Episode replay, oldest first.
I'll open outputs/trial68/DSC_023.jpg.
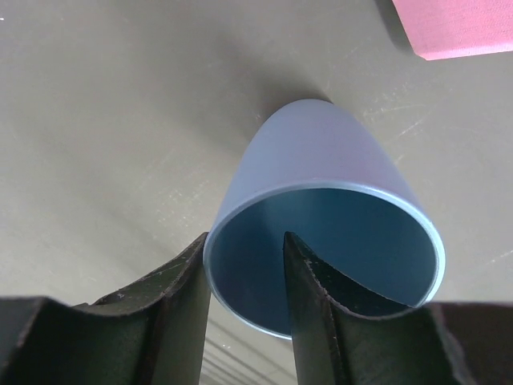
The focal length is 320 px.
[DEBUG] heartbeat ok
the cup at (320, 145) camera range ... 11.6 cm
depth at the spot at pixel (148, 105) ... 18.3 cm
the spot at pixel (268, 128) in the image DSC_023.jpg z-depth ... 15.8 cm
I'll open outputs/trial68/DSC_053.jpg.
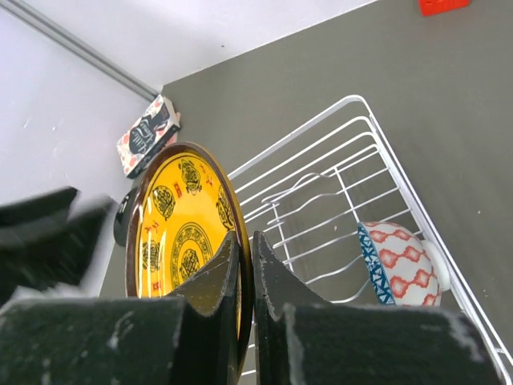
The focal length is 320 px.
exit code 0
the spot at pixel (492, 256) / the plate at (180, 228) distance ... 32.2 cm
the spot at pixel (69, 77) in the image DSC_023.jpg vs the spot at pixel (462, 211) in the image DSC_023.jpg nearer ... The spot at pixel (69, 77) in the image DSC_023.jpg
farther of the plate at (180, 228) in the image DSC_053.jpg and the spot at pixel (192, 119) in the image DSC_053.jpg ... The spot at pixel (192, 119) in the image DSC_053.jpg
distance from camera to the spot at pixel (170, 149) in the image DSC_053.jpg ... 19.3 cm
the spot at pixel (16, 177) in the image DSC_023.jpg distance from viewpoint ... 20.9 cm
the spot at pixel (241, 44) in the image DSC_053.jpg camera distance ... 69.9 cm
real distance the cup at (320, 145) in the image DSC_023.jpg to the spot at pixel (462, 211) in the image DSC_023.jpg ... 15.4 cm
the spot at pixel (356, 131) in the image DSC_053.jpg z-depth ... 47.3 cm
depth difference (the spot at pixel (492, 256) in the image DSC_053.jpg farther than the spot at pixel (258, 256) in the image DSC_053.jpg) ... 21.6 cm
